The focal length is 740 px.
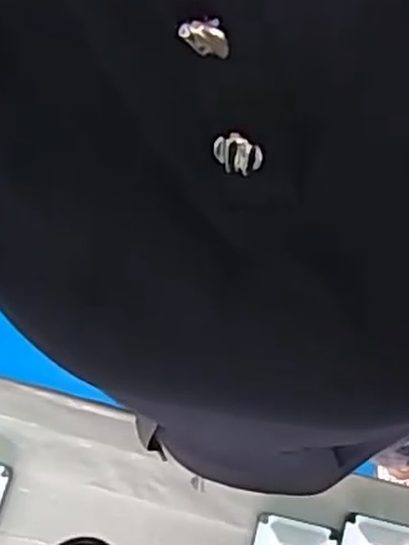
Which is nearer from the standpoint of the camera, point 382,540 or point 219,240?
point 219,240

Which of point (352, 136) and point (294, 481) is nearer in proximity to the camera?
point (352, 136)

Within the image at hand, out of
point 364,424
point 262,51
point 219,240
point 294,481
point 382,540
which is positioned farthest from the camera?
point 382,540

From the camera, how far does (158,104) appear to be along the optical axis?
0.21 m

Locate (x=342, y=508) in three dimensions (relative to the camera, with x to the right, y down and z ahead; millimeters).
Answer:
(112, 193, 594)

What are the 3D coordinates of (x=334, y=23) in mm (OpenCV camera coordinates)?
(33, -63, 190)

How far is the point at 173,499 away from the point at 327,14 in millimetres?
490

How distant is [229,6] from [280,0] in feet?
0.04

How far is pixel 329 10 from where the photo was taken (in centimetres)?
18.9

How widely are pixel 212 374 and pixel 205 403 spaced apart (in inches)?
0.85

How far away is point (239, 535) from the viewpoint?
60.1 cm

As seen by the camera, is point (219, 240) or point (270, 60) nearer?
point (270, 60)

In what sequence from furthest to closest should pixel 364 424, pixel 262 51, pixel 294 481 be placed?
pixel 294 481 > pixel 364 424 > pixel 262 51

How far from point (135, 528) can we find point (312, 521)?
0.487 ft

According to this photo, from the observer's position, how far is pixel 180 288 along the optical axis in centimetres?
25.5

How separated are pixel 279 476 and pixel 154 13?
357mm

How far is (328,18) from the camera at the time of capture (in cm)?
19.0

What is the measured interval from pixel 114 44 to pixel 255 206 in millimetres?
61

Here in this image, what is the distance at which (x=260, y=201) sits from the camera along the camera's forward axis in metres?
0.23

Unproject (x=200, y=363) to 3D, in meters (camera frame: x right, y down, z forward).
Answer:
(-0.001, 0.034, 0.278)

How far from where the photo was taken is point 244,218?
232 millimetres

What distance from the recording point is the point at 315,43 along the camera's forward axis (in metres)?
0.19

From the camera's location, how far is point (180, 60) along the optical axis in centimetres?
20.5
